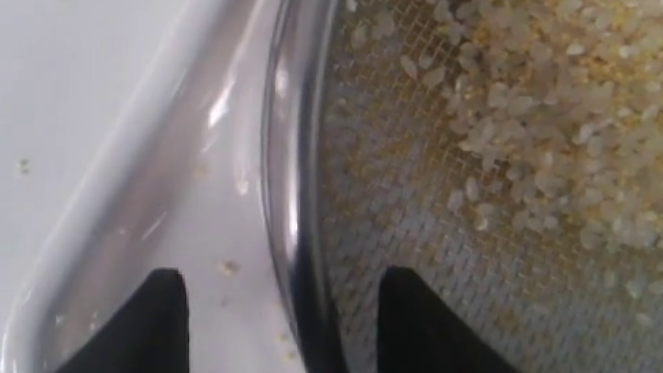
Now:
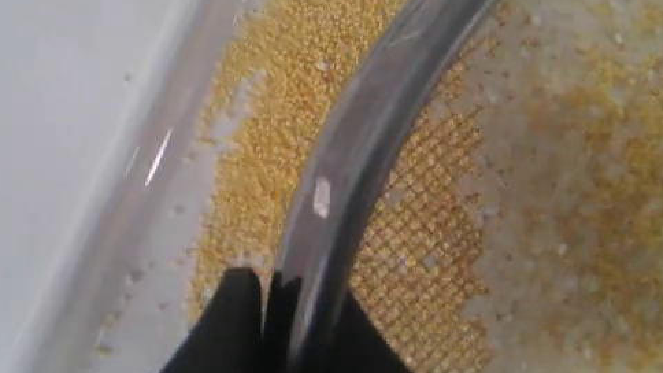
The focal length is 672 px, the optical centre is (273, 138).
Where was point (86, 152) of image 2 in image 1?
out of view
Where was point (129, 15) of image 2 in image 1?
out of view
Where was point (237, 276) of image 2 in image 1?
on the gripper
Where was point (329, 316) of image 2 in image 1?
on the gripper
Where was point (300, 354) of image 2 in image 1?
on the gripper
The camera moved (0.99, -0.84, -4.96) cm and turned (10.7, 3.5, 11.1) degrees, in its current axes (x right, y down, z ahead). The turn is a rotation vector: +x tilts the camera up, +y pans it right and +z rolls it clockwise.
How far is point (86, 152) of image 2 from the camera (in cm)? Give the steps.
Same point in image 1: out of view, so can't triangulate
Depth by eye ≈ 17.1 cm
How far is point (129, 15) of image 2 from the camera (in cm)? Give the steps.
Same point in image 1: out of view, so can't triangulate
Depth by eye ≈ 17.8 cm
